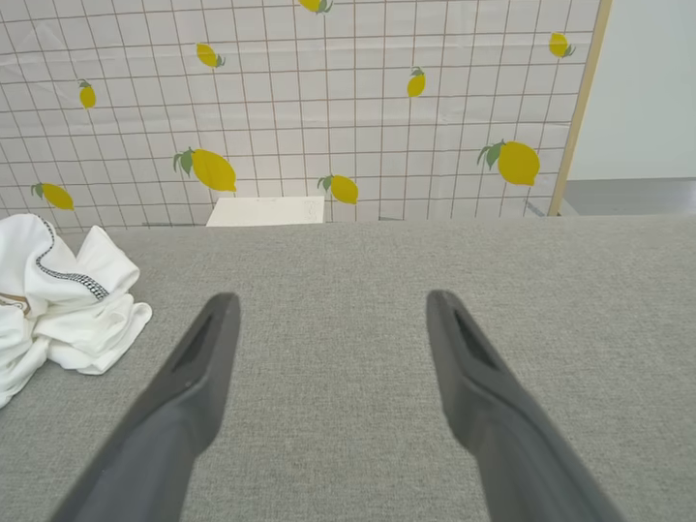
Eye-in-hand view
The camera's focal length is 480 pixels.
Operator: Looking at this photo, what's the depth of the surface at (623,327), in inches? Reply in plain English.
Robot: From the lens, the surface at (623,327) is about 12.3 in away.
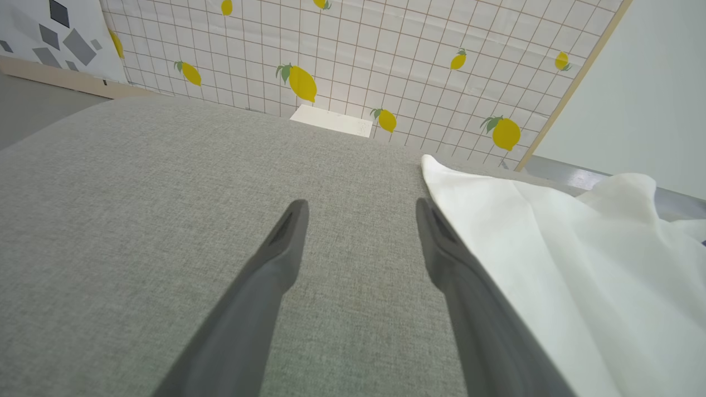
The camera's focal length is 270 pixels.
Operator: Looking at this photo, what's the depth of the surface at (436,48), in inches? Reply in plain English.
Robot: From the lens, the surface at (436,48) is about 25.0 in away.
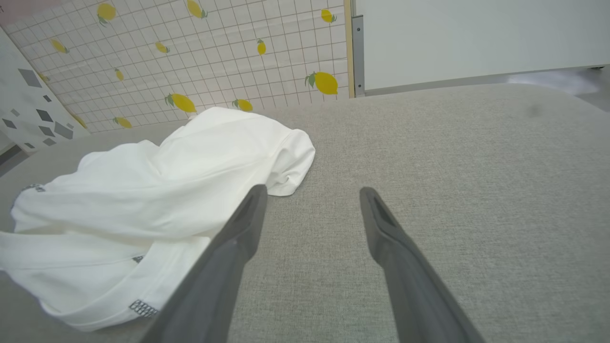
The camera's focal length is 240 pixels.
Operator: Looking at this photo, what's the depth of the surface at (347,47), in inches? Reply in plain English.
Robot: From the lens, the surface at (347,47) is about 29.4 in away.
